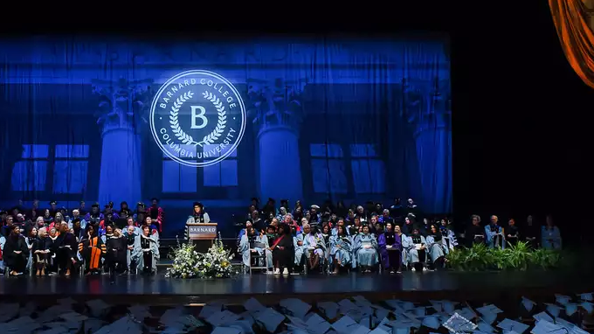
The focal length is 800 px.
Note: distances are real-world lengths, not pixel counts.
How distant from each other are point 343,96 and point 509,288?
9.08 metres

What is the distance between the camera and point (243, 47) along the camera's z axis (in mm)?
17889

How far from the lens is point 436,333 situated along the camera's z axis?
5648 millimetres

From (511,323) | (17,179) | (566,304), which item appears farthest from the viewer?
(17,179)

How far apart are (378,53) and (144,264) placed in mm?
7448

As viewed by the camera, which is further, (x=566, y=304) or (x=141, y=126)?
(x=141, y=126)

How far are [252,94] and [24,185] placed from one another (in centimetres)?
535

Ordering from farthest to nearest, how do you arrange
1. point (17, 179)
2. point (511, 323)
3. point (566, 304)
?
point (17, 179)
point (566, 304)
point (511, 323)

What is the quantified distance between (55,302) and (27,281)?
3269mm

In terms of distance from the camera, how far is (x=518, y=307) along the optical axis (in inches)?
342

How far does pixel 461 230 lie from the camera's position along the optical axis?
57.3ft

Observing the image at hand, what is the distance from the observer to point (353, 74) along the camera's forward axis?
18.3 meters

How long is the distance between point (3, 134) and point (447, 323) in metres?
13.5

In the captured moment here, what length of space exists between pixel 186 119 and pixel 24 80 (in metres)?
3.68

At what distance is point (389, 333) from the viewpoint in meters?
5.04

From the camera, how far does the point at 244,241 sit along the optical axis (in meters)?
14.4

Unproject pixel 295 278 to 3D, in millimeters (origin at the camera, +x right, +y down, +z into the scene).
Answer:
(-38, 1698, 12236)

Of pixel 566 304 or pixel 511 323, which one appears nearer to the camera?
pixel 511 323

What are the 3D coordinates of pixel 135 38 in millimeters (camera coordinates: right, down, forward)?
(-3591, -2851, 17673)

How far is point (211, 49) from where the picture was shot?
1777 cm

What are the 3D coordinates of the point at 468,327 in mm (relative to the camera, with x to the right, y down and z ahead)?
(1234, 1170, 5971)

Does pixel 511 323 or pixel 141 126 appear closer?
pixel 511 323

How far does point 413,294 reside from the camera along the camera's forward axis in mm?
9125
